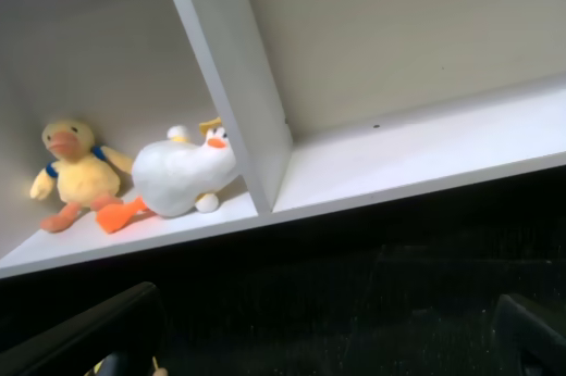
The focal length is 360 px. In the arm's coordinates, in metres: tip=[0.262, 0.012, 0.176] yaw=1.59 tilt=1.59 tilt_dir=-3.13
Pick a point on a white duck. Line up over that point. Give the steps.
White duck: at (183, 171)
Where the gripper would land: below the image
Gap right in the image ≈ -0.159 m
Gap up in the image ≈ 0.226 m
Image right, in the arm's axes = (cos(yaw), sin(yaw)) = (cos(1.59), sin(1.59)) = (-0.019, 1.000)
Image up, in the arm's axes = (-sin(yaw), cos(yaw)) = (-1.000, -0.019)
Move = gap right * image right + gap up * image up = -0.159 * (-0.019, 1.000) + 0.226 * (-1.000, -0.019) = (-0.223, -0.163) m
Goal = tip + move = (0.262, 0.012) + (-0.223, -0.163) = (0.039, -0.151) m
Length of the move = sqrt((-0.223)^2 + (-0.163)^2) = 0.276 m
Already lined up (within 0.02 m)? 0.276 >= 0.02, so no
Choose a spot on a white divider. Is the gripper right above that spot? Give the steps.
White divider: at (214, 8)
Where the gripper would land: below the image
Gap right in the image ≈ -0.079 m
Gap up in the image ≈ 0.250 m
Image right, in the arm's axes = (cos(yaw), sin(yaw)) = (cos(1.59), sin(1.59)) = (-0.019, 1.000)
Image up, in the arm's axes = (-sin(yaw), cos(yaw)) = (-1.000, -0.019)
Move = gap right * image right + gap up * image up = -0.079 * (-0.019, 1.000) + 0.250 * (-1.000, -0.019) = (-0.248, -0.084) m
Goal = tip + move = (0.262, 0.012) + (-0.248, -0.084) = (0.014, -0.072) m
Length of the move = sqrt((-0.248)^2 + (-0.084)^2) = 0.262 m
Lined up (within 0.02 m)? 0.262 >= 0.02, so no
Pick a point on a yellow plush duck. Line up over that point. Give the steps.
Yellow plush duck: at (88, 182)
Where the gripper would land: below the image
Gap right in the image ≈ -0.311 m
Gap up in the image ≈ 0.290 m
Image right, in the arm's axes = (cos(yaw), sin(yaw)) = (cos(1.59), sin(1.59)) = (-0.019, 1.000)
Image up, in the arm's axes = (-sin(yaw), cos(yaw)) = (-1.000, -0.019)
Move = gap right * image right + gap up * image up = -0.311 * (-0.019, 1.000) + 0.290 * (-1.000, -0.019) = (-0.284, -0.317) m
Goal = tip + move = (0.262, 0.012) + (-0.284, -0.317) = (-0.022, -0.305) m
Length of the move = sqrt((-0.284)^2 + (-0.317)^2) = 0.426 m
Already lined up (within 0.02 m)? 0.426 >= 0.02, so no
